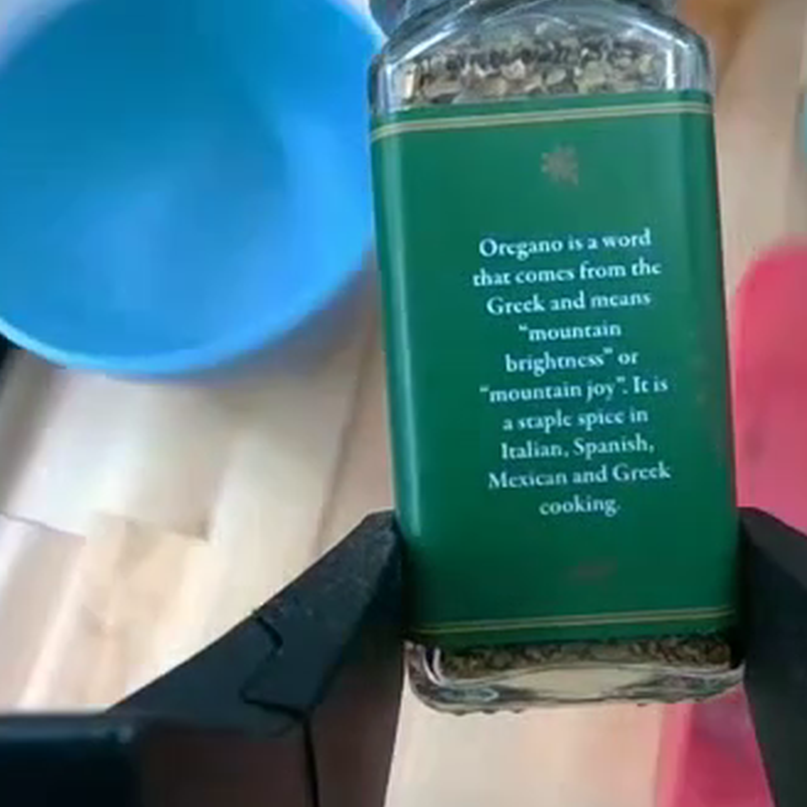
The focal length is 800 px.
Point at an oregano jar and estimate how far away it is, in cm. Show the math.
Position in the image: (549, 325)
Opposite edges: (386, 337), (722, 318)
Span in pixels = √((722 - 386)² + (337 - 318)²) = 337 px
Actual span ≈ 4.0 cm
Distance = focal length × actual span / span in pixels = 800 × 4.0 / 337 = 9.5 cm
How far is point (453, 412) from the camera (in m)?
0.093
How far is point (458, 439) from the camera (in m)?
0.093
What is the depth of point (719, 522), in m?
0.092
